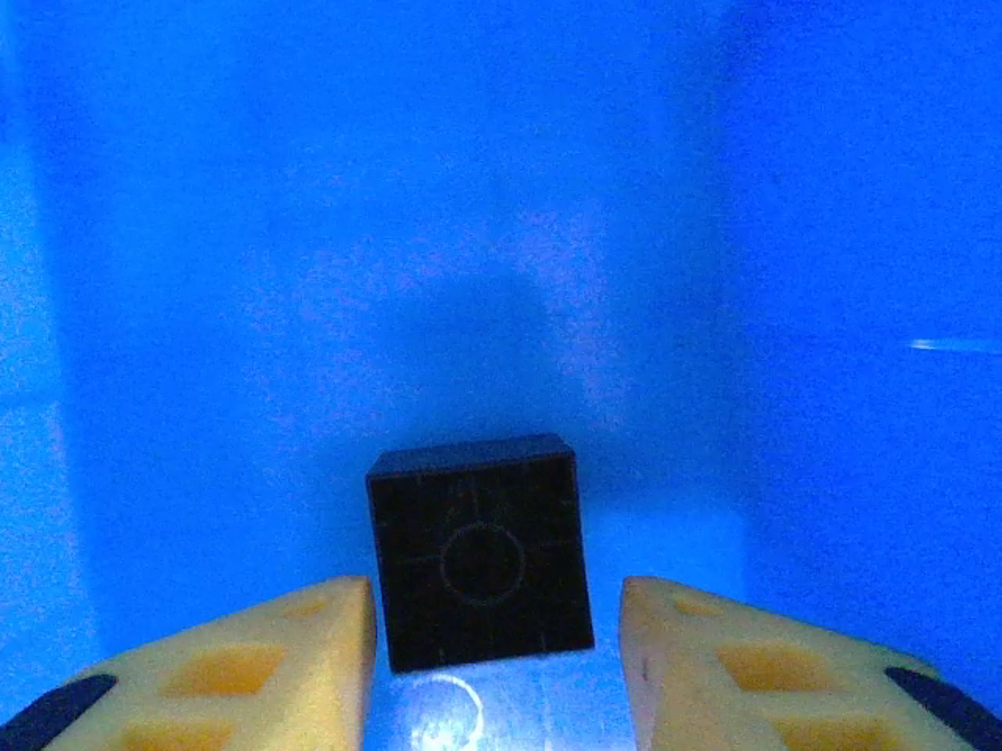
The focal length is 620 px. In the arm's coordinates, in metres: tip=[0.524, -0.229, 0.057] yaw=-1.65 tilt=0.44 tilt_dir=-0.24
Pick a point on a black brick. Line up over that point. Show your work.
Black brick: at (476, 546)
Spot straight below the gripper: (497, 609)
Offset right in the image ≈ -0.003 m
Offset up in the image ≈ 0.010 m
Image right, in the arm's axes = (cos(yaw), sin(yaw)) = (cos(-1.65), sin(-1.65)) = (-0.079, -0.997)
Image up, in the arm's axes = (-sin(yaw), cos(yaw)) = (0.997, -0.079)
Move = offset right · image right + offset up · image up = -0.003 · (-0.079, -0.997) + 0.010 · (0.997, -0.079) = (0.010, 0.002) m
Target = tip + move = (0.524, -0.229) + (0.010, 0.002) = (0.534, -0.227) m
Length of the move = √(0.010² + 0.002²) = 0.010 m
Lined up to begin with (within 0.02 m)? 0.010 < 0.02, so yes
